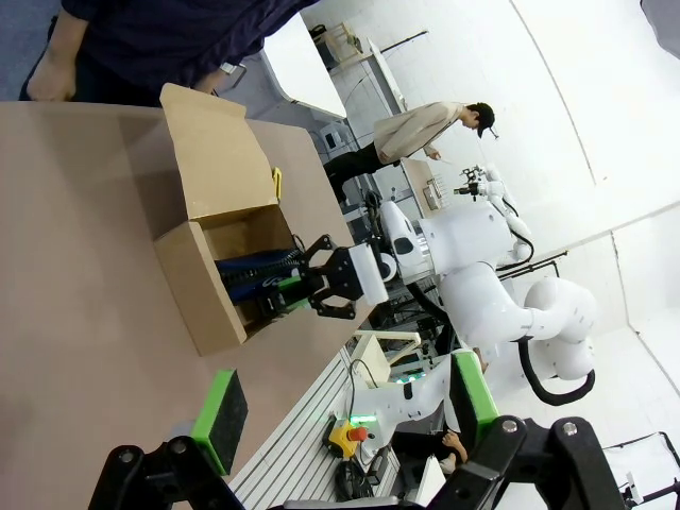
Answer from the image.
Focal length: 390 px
Work out whether the spot at pixel (638,259) or the raised flap lid at (218,150) is the more distant one.

The spot at pixel (638,259).

Roughly how much farther back than the spot at pixel (249,136) is the spot at pixel (625,436)?

1.57 metres.

Say the depth of the spot at pixel (477,285).

0.54 metres.

